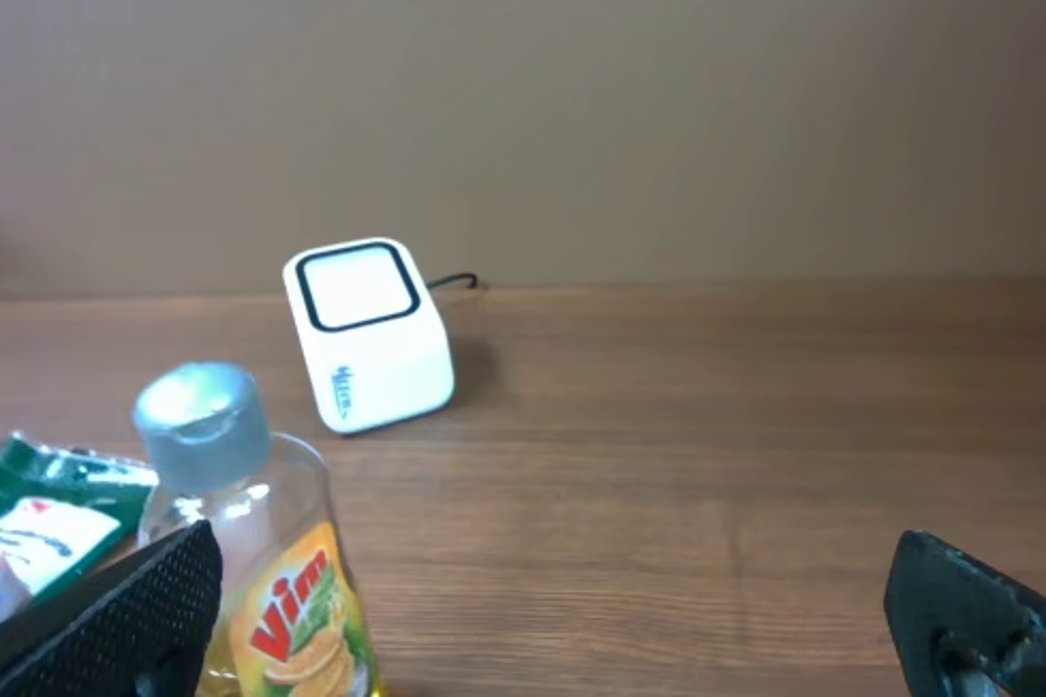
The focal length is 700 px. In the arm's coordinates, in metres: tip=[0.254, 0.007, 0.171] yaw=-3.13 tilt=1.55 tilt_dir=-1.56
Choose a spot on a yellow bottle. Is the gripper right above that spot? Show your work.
Yellow bottle: at (244, 475)
Where the gripper would land: below the picture
Error right in the picture ≈ -0.088 m
Error up in the picture ≈ 0.081 m
Picture right, in the arm's axes = (cos(yaw), sin(yaw)) = (cos(-3.13), sin(-3.13)) = (-1.000, -0.012)
Picture up, in the arm's axes = (-sin(yaw), cos(yaw)) = (0.012, -1.000)
Move = error right · picture right + error up · picture up = -0.088 · (-1.000, -0.012) + 0.081 · (0.012, -1.000) = (0.089, -0.080) m
New position = tip + move = (0.254, 0.007) + (0.089, -0.080) = (0.343, -0.073) m
Distance to move = √(0.089² + (-0.080)²) = 0.120 m
Lined up (within 0.02 m)? 0.120 ≥ 0.02, so no
